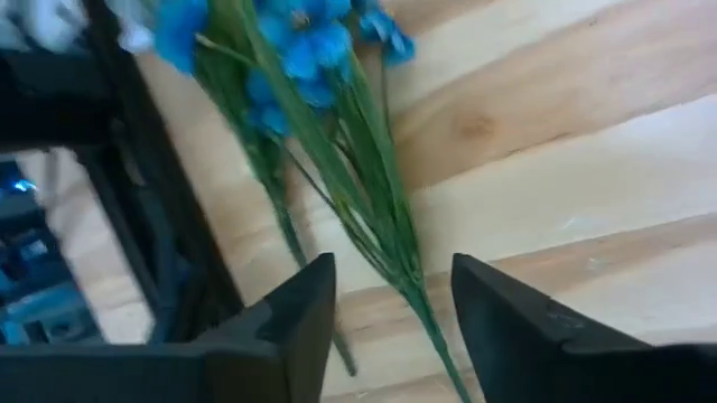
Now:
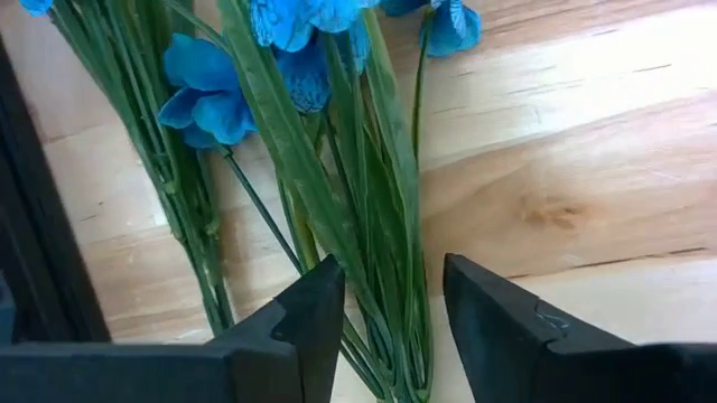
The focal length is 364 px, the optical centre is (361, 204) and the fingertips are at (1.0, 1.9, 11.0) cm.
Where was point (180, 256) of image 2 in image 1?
[260, 192]
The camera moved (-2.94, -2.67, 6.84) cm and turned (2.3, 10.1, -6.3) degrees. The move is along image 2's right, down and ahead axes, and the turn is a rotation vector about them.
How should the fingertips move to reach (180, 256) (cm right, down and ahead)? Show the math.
Same point in image 1: (260, 192)
Lens distortion: small
Without the rotation = (260, 192) rotated by (-2.3, -10.1, 6.3) degrees = (188, 191)
Disparity in y = 191 - 256 = -65 px
Pixels from centre = 191 - 204 = -13 px
Depth = (focal length × move down - pixels from centre × move ahead) / disparity = (364 × (-2.67) - (-13) × 6.84) / (-65) = (-971.88 - (-88.92)) / (-65) = -882.96 / (-65) = 13.6 cm
Right of the camera = (x - centre x) × depth / focal length = (180 - 361) × 13.6 / 364 = -6.8 cm
Down from the camera = (y - centre y) × depth / focal length = (256 - 204) × 13.6 / 364 = 1.9 cm
From the fingertips = (right, down, depth) - fingertips = (-6.8, 1.9, 13.6) - (1.0, 1.9, 11.0) = (-7.8, 0.0, 2.6) cm
If I closed now, would that point be between the fingertips? no
